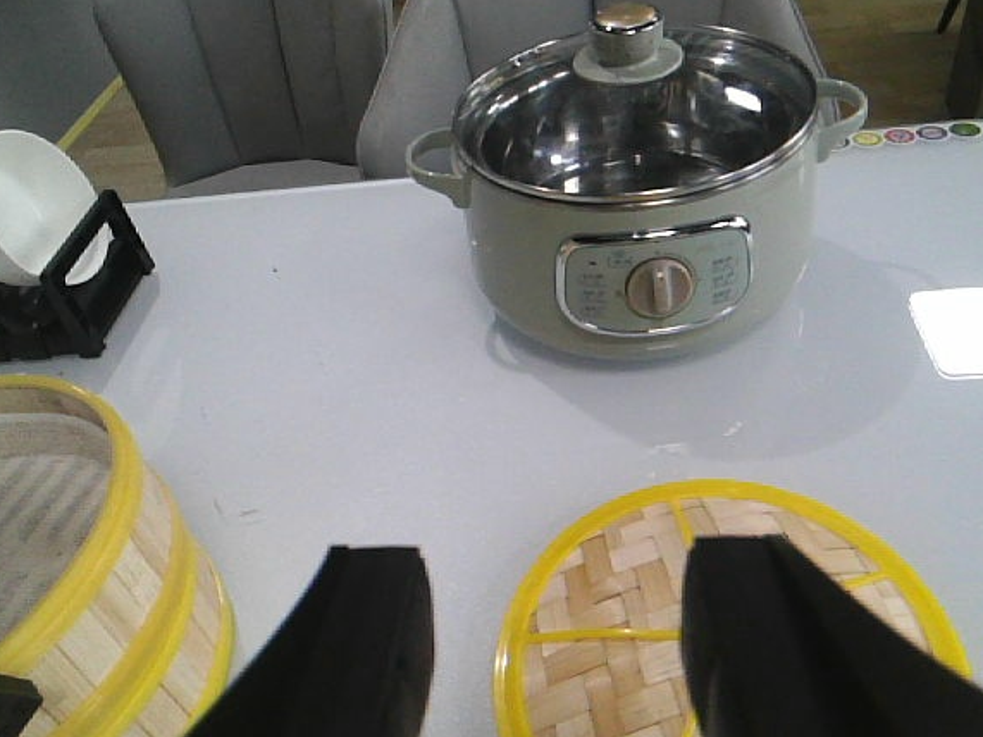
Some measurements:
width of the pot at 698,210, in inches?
From the image, the width of the pot at 698,210 is estimated at 10.0 inches.

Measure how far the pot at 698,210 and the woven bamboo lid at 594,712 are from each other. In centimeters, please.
The distance of the pot at 698,210 from the woven bamboo lid at 594,712 is about 27.5 centimeters.

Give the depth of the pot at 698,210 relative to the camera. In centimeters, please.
From the viewpoint of this photo, the pot at 698,210 is 48.8 centimeters away.

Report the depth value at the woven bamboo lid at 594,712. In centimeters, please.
From the viewpoint of this photo, the woven bamboo lid at 594,712 is 38.4 centimeters away.

